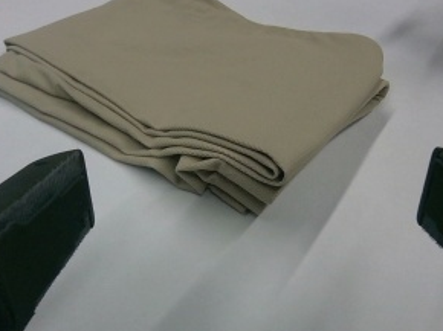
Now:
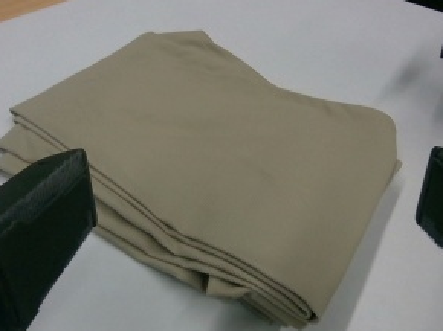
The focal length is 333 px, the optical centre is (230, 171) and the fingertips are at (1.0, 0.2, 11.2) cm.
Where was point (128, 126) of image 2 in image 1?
[117, 53]
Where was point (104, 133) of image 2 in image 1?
[93, 58]
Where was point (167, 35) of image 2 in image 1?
out of view
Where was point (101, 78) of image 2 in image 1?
[96, 19]
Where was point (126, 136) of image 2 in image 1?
[114, 60]
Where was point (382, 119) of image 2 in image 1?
[369, 44]
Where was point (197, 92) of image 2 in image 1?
[186, 29]
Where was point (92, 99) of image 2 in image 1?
[85, 34]
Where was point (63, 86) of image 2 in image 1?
[58, 25]
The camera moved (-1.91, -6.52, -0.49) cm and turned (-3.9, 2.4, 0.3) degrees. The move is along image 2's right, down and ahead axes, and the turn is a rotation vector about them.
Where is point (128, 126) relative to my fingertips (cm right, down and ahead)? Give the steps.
Match in image 1: (117, 53)
Lens distortion: small
Without the rotation = (117, 53) rotated by (3.9, -2.4, -0.3) degrees = (97, 25)
Disparity in y = 25 - 126 = -101 px
Pixels from centre = 25 - 171 = -146 px
Depth = (focal length * move down - pixels from centre * move ahead) / disparity = (333 * (-6.52) - (-146) * (-0.49)) / (-101) = (-2171.16 - 71.54) / (-101) = -2242.7 / (-101) = 22.2 cm
Right of the camera = (x - centre x) * depth / focal length = (128 - 230) * 22.2 / 333 = -6.8 cm
Down from the camera = (y - centre y) * depth / focal length = (126 - 171) * 22.2 / 333 = -3.0 cm
Offset = (right, down, depth) - fingertips = (-6.8, -3.0, 22.2) - (1.0, 0.2, 11.2) = (-7.8, -3.2, 11.0) cm
Between the fingers? no
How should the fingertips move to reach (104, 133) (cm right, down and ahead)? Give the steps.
Match in image 1: (93, 58)
Lens distortion: small
Without the rotation = (93, 58) rotated by (3.9, -2.4, -0.3) degrees = (72, 30)
Disparity in y = 30 - 133 = -103 px
Pixels from centre = 30 - 171 = -141 px
Depth = (focal length * move down - pixels from centre * move ahead) / disparity = (333 * (-6.52) - (-141) * (-0.49)) / (-103) = (-2171.16 - 69.09) / (-103) = -2240.25 / (-103) = 21.8 cm
Right of the camera = (x - centre x) * depth / focal length = (104 - 230) * 21.8 / 333 = -8.2 cm
Down from the camera = (y - centre y) * depth / focal length = (133 - 171) * 21.8 / 333 = -2.5 cm
Offset = (right, down, depth) - fingertips = (-8.2, -2.5, 21.8) - (1.0, 0.2, 11.2) = (-9.2, -2.7, 10.6) cm
Between the fingers? no
